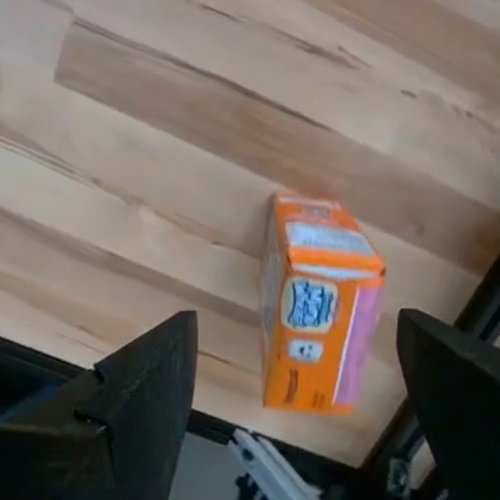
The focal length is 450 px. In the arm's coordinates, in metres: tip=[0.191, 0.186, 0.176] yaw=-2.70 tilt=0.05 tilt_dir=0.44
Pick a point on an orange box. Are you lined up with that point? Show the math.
Orange box: pixel (324, 264)
Where the gripper would land: (290, 174)
Gap right in the picture: about 0.011 m
Gap up in the picture: about -0.011 m
Picture right, in the arm's axes = (cos(yaw), sin(yaw)) = (cos(-2.70), sin(-2.70)) = (-0.904, -0.427)
Picture up, in the arm's axes = (-sin(yaw), cos(yaw)) = (0.427, -0.904)
Move = gap right * picture right + gap up * picture up = 0.011 * (-0.904, -0.427) + (-0.011) * (0.427, -0.904) = (-0.015, 0.005) m
Goal = tip + move = (0.191, 0.186) + (-0.015, 0.005) = (0.176, 0.191) m
Distance to move = sqrt((-0.015)^2 + 0.005^2) = 0.016 m
Lined up (within 0.02 m)? 0.016 < 0.02, so yes
